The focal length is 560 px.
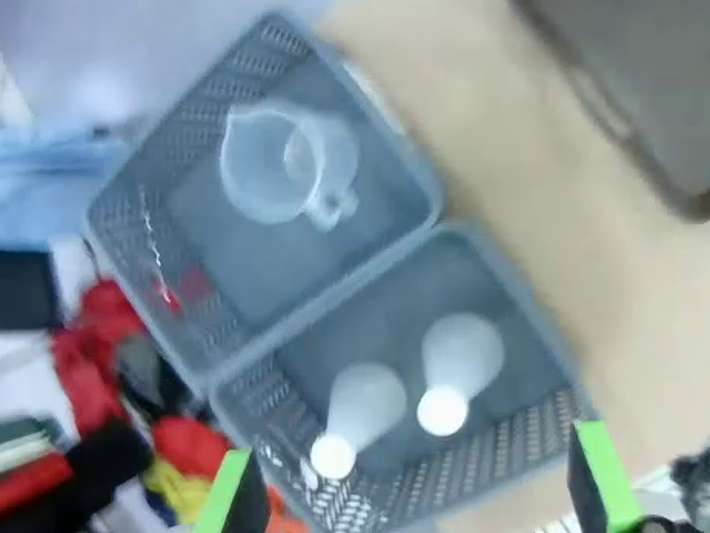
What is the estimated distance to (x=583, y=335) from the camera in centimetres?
52.5

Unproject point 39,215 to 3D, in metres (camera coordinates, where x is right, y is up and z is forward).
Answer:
(-0.840, 0.143, 1.325)

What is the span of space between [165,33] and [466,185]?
143.4 centimetres

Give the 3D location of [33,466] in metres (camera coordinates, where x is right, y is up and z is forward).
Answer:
(-0.745, -0.450, 1.081)

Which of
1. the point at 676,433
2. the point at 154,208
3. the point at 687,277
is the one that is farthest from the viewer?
the point at 154,208

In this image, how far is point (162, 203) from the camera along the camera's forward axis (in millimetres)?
622

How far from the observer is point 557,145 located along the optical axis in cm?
49.2

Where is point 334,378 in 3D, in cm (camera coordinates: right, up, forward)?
(-2.3, -12.5, 61.3)

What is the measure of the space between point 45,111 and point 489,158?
1.88 m

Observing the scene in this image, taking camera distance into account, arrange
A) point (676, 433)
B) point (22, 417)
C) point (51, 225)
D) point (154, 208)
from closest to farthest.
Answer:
1. point (676, 433)
2. point (154, 208)
3. point (22, 417)
4. point (51, 225)

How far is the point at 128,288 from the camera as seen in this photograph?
0.53m

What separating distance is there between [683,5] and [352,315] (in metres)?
0.46

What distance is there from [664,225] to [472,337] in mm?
217

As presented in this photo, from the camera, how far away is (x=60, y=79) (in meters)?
1.75

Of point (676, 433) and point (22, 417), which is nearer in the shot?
point (676, 433)

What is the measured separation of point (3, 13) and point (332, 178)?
2167 mm

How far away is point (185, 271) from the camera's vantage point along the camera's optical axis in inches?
23.89

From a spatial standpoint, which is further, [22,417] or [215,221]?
[22,417]

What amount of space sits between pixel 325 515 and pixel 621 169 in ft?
1.49

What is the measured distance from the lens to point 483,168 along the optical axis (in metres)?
0.52

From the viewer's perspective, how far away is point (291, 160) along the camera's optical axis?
1.647 ft

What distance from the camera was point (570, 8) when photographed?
45.4cm
